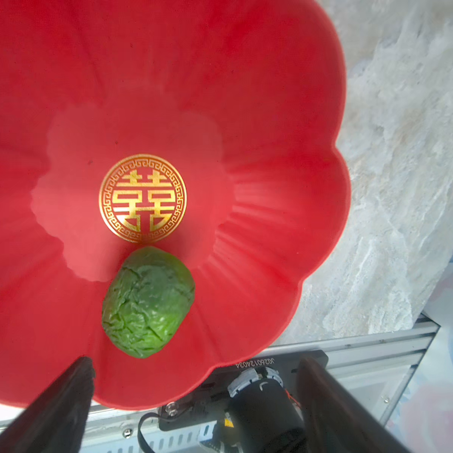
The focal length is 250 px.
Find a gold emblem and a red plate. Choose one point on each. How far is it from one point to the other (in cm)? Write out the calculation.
Gold emblem: pixel (143, 192), depth ~ 17.6 cm
Red plate: pixel (62, 133), depth ~ 15.0 cm
Difference in the image plane ~ 5.1 cm
Depth difference = 17.6 - 15.0 = 2.6 cm
Total distance = sqrt(difference in the image plane**2 + depth difference**2) = sqrt(5.1**2 + 2.6**2) = 5.7 cm
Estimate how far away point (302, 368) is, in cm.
9.2
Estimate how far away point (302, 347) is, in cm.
29.9
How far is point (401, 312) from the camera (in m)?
0.34
